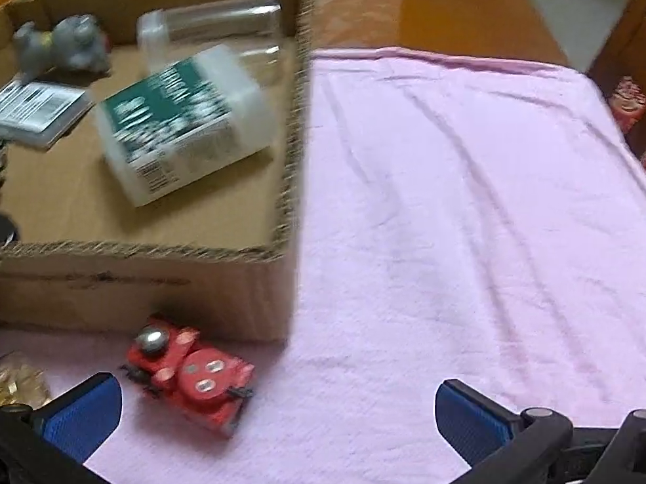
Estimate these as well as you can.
Q1. Should the operator aim the camera further left or right to push the cardboard box at (206, 257) out of the frame sooner?
A1. right

Q2. If only a small patch of counter is free, is the red toy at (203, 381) the worse one to put there rather than the cardboard box at (206, 257)?
A2. no

Q3. If this photo were rotated 90 degrees counterclockwise, would the red toy end up nearer the top or bottom?
A3. bottom

Q4. Suppose the cardboard box at (206, 257) gets nudged to the right in the picture; would it end up more centred?
A4. yes

